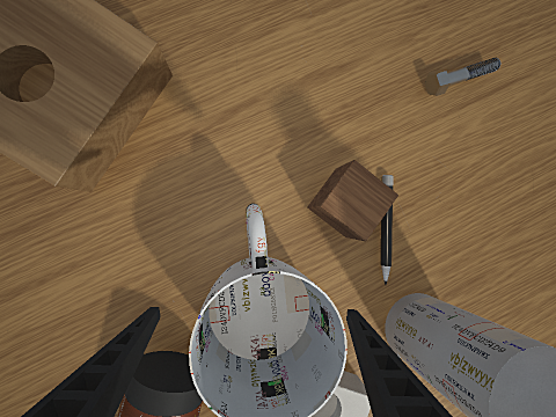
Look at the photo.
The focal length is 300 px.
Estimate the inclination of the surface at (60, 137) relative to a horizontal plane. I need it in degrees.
0 degrees.
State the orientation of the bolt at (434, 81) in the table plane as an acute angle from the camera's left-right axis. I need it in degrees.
19 degrees.
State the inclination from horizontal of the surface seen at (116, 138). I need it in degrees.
90 degrees.
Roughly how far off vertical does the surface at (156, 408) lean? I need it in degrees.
90 degrees.
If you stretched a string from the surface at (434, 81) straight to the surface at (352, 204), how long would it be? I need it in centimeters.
14.0 cm.
